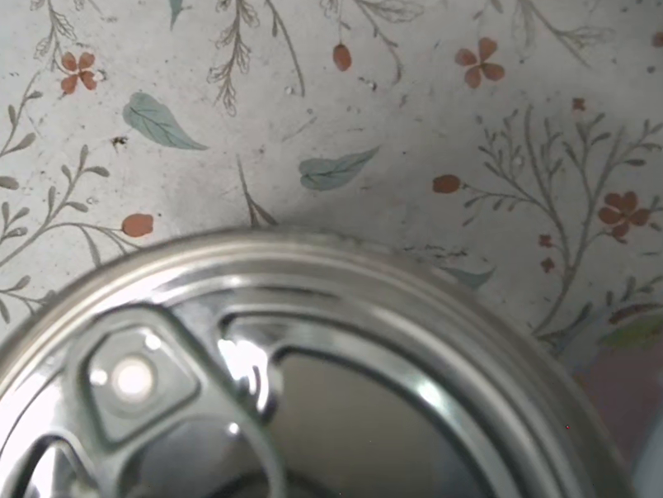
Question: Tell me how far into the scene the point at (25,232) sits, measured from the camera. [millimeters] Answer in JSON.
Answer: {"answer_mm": 183}

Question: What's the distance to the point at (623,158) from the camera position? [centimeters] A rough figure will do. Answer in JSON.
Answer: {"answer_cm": 17}

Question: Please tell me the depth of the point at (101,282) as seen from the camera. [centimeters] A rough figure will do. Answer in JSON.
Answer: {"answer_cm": 7}

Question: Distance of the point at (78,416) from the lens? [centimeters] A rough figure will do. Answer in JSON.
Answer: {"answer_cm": 7}

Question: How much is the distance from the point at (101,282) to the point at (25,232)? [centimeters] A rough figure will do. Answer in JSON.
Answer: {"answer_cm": 14}

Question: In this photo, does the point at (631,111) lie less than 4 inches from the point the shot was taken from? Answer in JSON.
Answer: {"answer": false}

